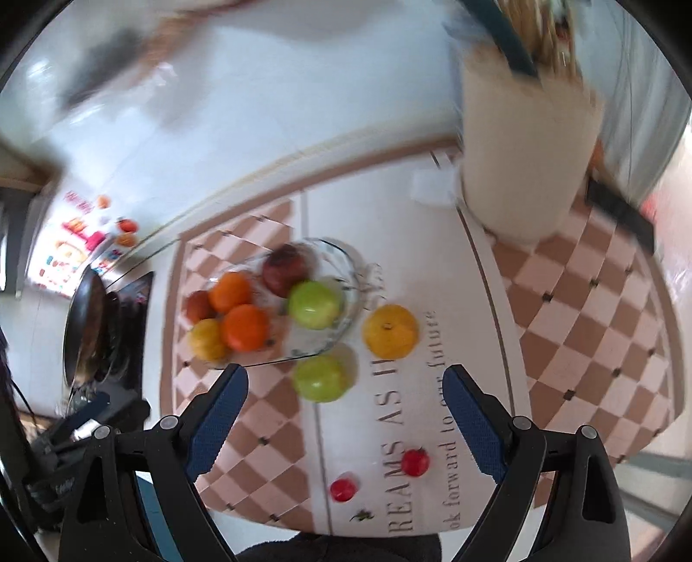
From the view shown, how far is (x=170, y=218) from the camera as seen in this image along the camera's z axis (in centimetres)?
48.8

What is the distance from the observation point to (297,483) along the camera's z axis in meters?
0.273

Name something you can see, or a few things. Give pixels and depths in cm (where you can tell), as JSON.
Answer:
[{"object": "yellow fruit", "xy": [390, 331], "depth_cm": 24.8}, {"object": "cream utensil holder", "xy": [519, 164], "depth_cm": 18.7}, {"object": "green apple", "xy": [314, 305], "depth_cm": 28.8}, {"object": "dark red apple", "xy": [286, 268], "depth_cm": 31.0}, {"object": "dark pan", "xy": [89, 324]}, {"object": "clear glass bowl", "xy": [346, 277]}]

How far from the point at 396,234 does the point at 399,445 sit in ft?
0.860

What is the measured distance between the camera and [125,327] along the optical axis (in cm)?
46.8

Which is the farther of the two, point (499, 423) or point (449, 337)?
point (449, 337)

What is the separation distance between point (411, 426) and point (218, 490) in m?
0.319

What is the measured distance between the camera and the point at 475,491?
0.206 metres

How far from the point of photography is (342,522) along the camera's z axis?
0.237 metres

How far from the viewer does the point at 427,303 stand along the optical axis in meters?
0.302

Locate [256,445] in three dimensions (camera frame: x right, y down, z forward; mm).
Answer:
(-120, 209, 308)

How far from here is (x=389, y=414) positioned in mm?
273

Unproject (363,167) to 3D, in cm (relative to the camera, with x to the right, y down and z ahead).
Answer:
(3.3, -21.0, 40.9)

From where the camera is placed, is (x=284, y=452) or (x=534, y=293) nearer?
(x=534, y=293)

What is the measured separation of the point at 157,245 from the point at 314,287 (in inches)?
19.92

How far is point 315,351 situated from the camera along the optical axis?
0.299 metres

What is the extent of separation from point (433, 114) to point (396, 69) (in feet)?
0.349

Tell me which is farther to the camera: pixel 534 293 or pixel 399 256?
pixel 399 256
